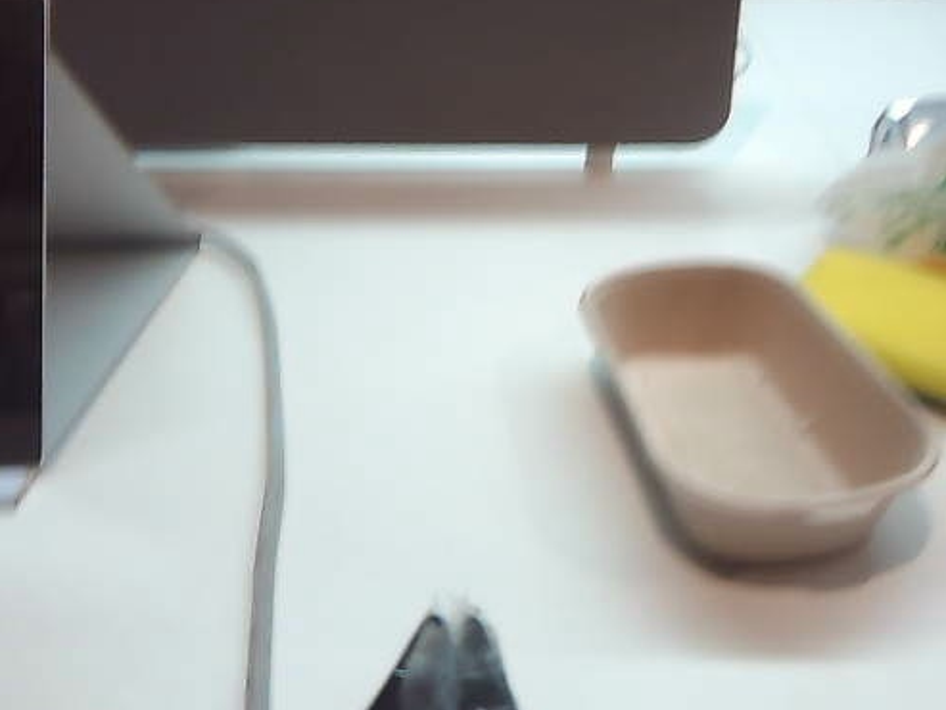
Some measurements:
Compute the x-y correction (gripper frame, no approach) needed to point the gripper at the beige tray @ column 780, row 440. Right by 118 mm, down by 184 mm
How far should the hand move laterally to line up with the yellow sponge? Right by 199 mm
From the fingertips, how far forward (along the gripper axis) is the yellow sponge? 287 mm
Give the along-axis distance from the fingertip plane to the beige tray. 244 mm
